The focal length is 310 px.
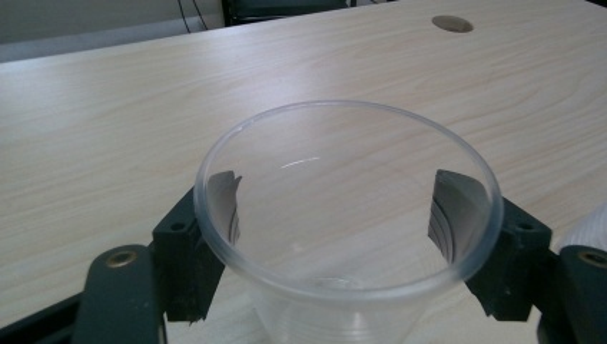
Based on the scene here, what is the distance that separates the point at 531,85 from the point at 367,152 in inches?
10.20

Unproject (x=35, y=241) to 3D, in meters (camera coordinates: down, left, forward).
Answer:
(0.036, 0.141, 0.161)

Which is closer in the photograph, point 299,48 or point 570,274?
point 570,274

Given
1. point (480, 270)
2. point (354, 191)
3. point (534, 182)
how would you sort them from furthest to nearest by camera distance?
point (534, 182), point (354, 191), point (480, 270)

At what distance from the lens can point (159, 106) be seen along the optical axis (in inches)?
9.48

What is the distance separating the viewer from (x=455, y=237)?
9.1 cm

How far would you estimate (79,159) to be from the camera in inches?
7.89

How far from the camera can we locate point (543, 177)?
0.689 feet

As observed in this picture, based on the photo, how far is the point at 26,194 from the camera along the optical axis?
0.181m

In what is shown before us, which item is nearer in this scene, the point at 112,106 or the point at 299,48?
the point at 112,106

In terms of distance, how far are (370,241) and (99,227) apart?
148mm

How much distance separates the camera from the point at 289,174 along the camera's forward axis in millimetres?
128

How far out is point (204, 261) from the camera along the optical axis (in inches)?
2.95

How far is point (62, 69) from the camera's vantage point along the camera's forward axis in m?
0.269

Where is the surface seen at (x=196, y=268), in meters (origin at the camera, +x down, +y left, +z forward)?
(0.022, 0.025, 0.071)

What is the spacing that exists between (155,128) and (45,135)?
2.89 inches

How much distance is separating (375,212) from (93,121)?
21.0cm

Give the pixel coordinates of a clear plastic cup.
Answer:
(344, 283)
